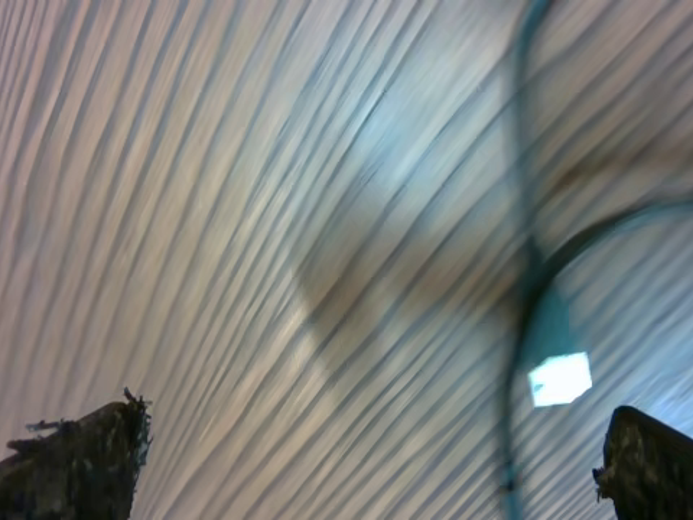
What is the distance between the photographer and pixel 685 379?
12.7cm

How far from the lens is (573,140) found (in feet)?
0.40

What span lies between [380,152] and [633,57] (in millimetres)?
71

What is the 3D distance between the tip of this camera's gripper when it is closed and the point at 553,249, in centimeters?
7.4

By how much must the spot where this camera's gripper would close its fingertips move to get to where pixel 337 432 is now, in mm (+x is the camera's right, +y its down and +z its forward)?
(-10, 27, 73)

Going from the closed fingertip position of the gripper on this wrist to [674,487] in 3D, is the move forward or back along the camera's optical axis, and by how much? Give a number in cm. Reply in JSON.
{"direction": "back", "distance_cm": 2.3}

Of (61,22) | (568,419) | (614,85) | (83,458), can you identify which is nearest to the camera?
(83,458)

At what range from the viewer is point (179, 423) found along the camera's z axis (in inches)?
7.48

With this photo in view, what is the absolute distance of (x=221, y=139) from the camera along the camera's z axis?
15.5 centimetres

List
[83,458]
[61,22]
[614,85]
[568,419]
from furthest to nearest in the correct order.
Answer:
[61,22] > [568,419] > [614,85] > [83,458]

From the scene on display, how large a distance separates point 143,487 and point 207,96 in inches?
6.46

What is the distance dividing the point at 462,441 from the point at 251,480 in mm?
86

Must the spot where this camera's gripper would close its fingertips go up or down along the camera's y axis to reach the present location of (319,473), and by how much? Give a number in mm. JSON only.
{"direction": "down", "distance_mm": 44}

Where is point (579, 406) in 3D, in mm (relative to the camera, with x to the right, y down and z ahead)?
(71, 45, 138)

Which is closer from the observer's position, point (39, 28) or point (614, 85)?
point (614, 85)

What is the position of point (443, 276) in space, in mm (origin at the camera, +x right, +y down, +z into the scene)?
(30, 5, 142)

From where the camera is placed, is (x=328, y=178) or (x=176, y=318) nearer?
(x=328, y=178)

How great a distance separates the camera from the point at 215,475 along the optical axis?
19.1 centimetres

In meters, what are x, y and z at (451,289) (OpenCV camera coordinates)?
(0.032, 0.009, 0.142)

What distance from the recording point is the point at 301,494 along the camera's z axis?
0.18 m

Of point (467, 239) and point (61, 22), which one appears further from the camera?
point (61, 22)

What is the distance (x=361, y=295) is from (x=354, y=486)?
7.4 centimetres

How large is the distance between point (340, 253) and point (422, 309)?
0.104 feet

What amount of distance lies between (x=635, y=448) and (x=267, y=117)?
0.13 meters

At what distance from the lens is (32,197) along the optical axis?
185 millimetres

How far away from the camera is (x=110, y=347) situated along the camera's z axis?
7.54 inches

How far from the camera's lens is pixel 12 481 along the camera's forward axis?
0.07m
